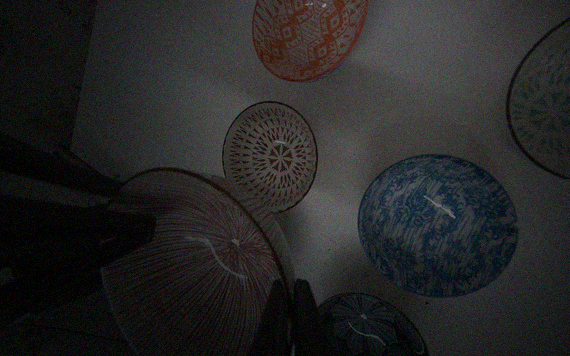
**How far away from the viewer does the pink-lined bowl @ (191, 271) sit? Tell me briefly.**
Close to 5.4 in.

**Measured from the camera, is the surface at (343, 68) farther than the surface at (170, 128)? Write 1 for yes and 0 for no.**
0

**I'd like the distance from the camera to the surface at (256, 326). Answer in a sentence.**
I'd estimate 4.7 in.

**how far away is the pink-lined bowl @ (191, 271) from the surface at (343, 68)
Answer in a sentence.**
They're about 9.8 in apart.

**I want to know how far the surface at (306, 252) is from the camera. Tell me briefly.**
Roughly 10.6 in.

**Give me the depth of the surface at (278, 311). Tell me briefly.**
Depth: 2.8 in.

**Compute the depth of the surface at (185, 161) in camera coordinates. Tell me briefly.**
Maybe 12.9 in.

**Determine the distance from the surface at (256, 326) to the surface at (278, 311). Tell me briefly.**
roughly 2.4 in

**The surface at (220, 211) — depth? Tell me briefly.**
Depth: 5.2 in.

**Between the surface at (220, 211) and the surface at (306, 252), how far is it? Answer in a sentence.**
The distance is about 6.7 in.

